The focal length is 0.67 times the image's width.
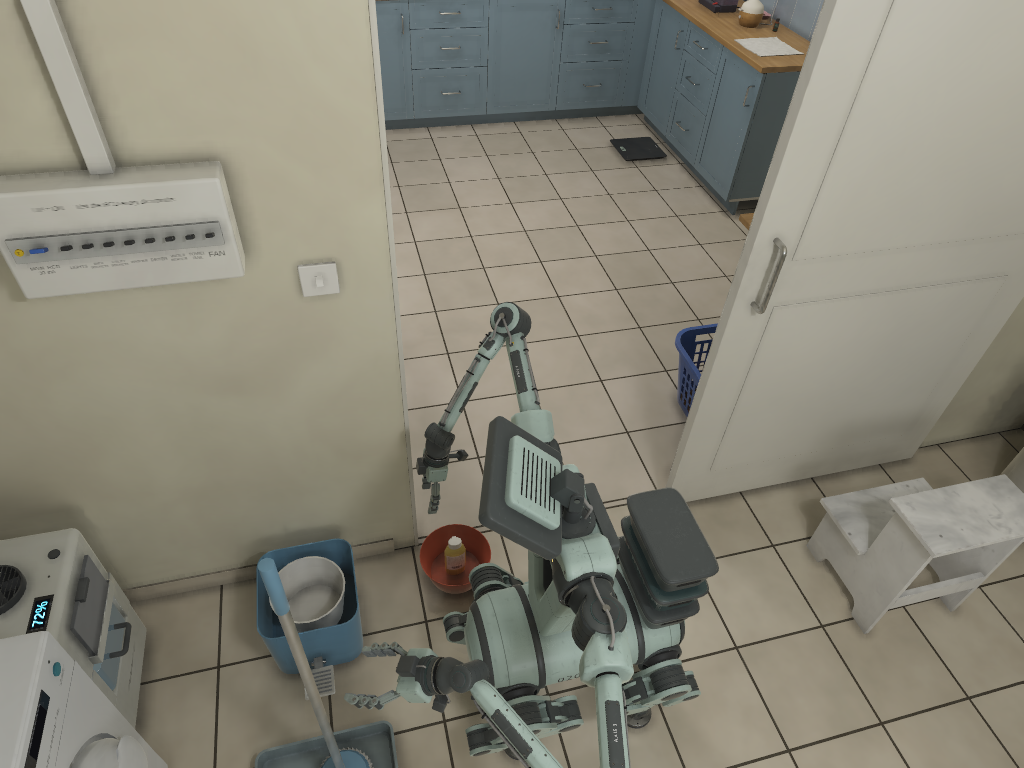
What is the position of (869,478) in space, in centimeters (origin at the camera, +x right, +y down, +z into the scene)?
(137.2, 36.3, 265.8)

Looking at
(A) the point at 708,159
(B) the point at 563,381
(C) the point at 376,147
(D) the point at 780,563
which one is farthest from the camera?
(A) the point at 708,159

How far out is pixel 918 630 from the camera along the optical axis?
87.09 inches

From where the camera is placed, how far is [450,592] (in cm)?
221.1

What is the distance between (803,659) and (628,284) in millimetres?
1951

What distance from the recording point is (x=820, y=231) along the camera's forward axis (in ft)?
5.771

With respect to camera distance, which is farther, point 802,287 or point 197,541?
point 197,541

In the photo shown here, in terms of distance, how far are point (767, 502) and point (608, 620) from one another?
147.7cm

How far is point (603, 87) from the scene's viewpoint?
476.5 cm

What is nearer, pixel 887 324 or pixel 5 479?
pixel 5 479

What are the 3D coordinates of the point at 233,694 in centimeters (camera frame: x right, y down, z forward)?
(-79.1, 88.2, 196.7)

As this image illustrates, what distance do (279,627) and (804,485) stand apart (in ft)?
6.270

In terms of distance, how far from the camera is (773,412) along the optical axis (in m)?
2.260

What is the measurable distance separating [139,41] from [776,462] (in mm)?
2232

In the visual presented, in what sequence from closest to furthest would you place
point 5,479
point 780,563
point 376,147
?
1. point 376,147
2. point 5,479
3. point 780,563

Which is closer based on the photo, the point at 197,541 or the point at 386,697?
the point at 386,697

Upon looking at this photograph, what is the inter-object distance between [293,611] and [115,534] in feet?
1.762

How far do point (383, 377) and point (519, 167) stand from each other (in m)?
2.920

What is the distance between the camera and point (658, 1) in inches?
173.14

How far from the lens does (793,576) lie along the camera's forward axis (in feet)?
7.651

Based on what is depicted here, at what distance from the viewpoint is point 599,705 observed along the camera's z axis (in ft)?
3.967

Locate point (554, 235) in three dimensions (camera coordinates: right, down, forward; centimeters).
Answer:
(23.3, -81.5, 379.9)

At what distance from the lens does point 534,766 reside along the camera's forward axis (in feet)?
3.697
